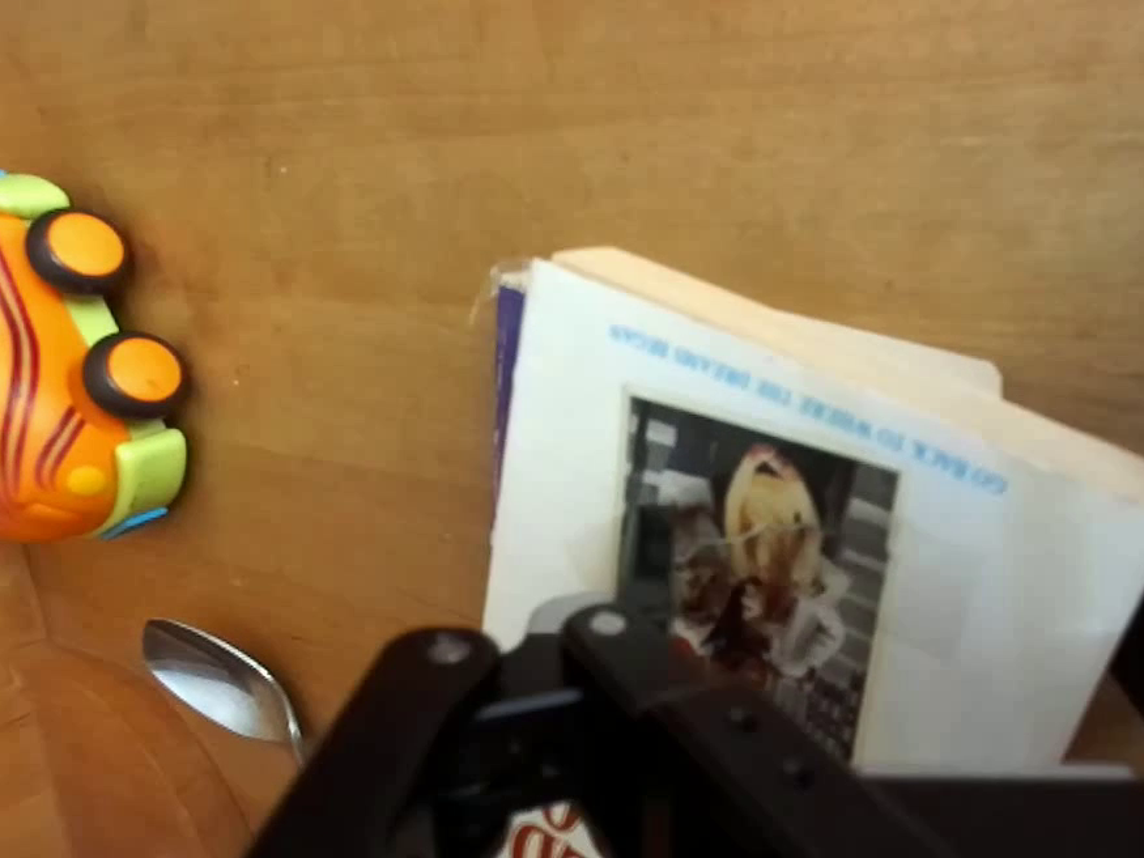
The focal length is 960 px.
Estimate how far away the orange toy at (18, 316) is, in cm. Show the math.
True size ~ 11.9 cm
Edges: (4, 172), (41, 541)
Size in pixels = sqrt((41 - 4)**2 + (541 - 172)**2) = 371 px
Distance from the camera = focal length * true size / size in pixels = 960 * 11.9 / 371 = 30.8 cm
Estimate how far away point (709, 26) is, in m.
0.188
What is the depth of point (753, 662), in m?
0.150
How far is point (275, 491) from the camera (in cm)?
31.1
